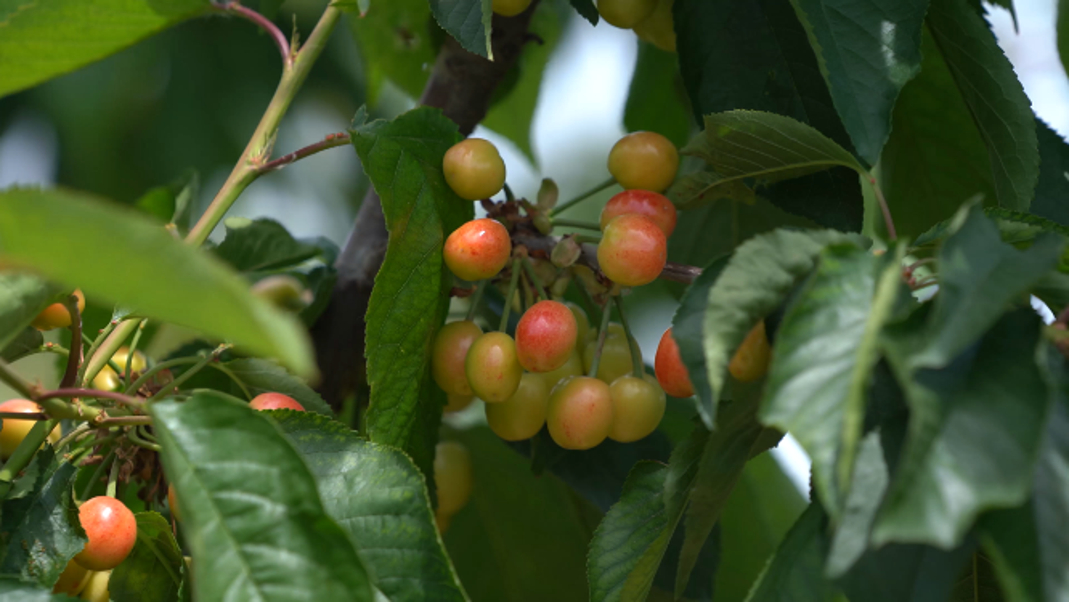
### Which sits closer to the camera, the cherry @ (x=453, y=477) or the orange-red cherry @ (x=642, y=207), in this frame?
The orange-red cherry

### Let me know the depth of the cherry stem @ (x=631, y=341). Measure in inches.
15.0 inches

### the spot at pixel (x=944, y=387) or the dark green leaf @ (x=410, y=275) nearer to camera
The spot at pixel (x=944, y=387)

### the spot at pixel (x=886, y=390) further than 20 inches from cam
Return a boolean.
False

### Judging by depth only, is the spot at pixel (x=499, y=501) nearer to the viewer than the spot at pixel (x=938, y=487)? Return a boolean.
False

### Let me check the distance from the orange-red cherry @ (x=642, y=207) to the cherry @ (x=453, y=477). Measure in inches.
5.1 inches

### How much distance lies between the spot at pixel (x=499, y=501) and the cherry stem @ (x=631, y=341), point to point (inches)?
5.8 inches

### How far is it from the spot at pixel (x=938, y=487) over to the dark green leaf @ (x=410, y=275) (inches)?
6.0 inches

